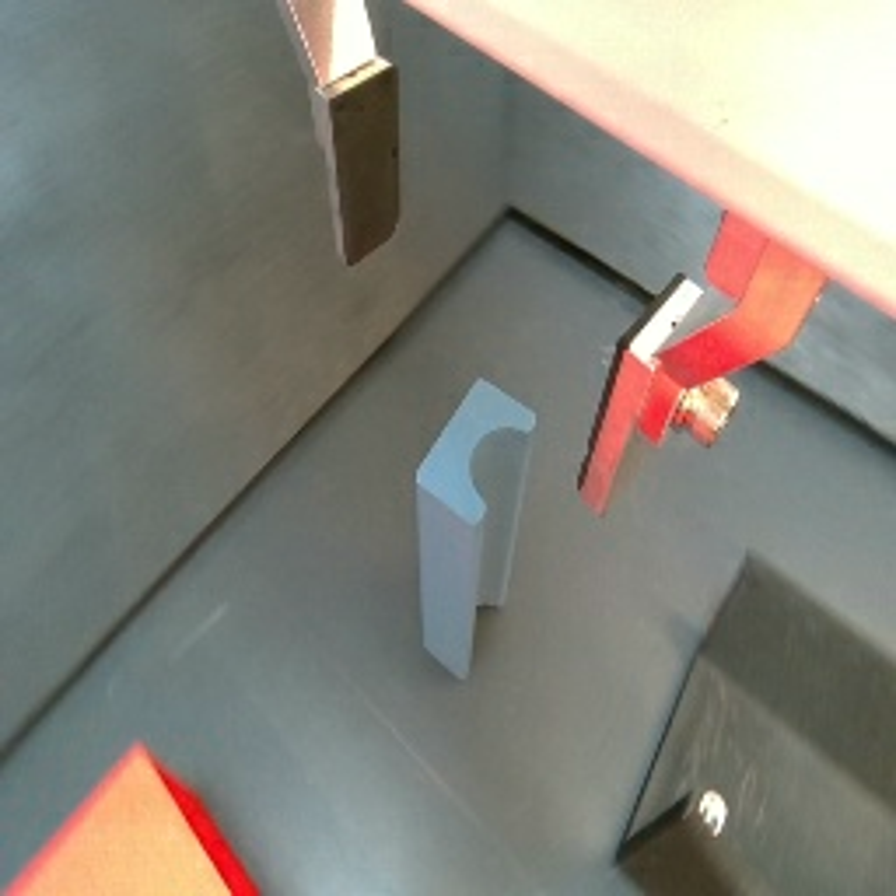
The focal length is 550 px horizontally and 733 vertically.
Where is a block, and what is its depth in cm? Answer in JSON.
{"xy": [470, 488], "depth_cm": 16.7}
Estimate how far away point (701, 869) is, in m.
0.16
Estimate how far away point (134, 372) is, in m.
0.25
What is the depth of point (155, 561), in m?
0.25
